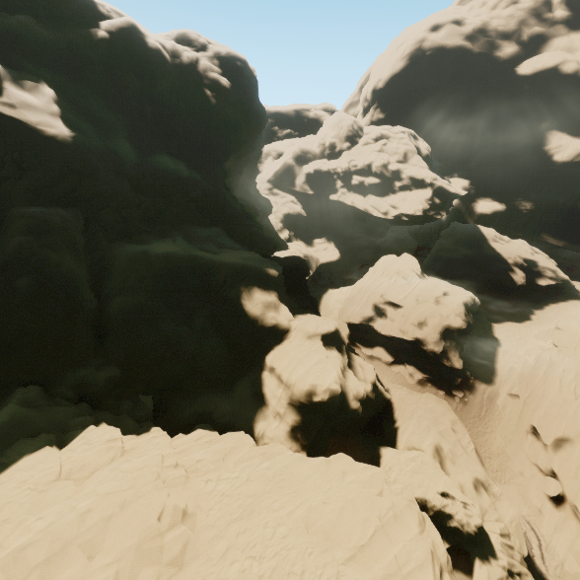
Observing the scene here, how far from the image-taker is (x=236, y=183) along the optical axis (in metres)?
39.9

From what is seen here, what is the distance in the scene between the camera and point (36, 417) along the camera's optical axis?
15920 mm

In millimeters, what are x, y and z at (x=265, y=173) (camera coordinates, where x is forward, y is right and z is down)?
(68754, -5186, -25567)

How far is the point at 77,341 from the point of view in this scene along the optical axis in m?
20.8

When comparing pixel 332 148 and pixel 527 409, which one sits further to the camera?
pixel 332 148

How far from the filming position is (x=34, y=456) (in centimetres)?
1406

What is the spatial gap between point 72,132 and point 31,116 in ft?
8.44

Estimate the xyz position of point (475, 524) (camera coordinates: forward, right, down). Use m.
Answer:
(18.53, 11.00, 13.82)

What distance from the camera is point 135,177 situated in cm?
2879

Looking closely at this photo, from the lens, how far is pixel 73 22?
3024cm

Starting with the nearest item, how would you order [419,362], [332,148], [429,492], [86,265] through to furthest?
1. [429,492]
2. [86,265]
3. [419,362]
4. [332,148]

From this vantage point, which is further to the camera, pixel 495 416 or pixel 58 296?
pixel 495 416

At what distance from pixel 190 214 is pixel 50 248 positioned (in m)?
15.0

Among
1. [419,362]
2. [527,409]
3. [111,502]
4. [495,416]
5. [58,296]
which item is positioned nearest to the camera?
[111,502]

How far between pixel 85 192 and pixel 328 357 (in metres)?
22.4

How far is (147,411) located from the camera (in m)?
20.9

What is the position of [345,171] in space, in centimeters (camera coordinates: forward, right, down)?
(6047, 1083, -2300)

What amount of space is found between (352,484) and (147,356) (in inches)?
619

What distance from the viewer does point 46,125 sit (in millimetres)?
21838

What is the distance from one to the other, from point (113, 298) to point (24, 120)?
12583 mm

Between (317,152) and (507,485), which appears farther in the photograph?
(317,152)

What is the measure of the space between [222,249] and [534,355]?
37.7 meters

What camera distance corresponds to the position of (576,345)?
33449 millimetres
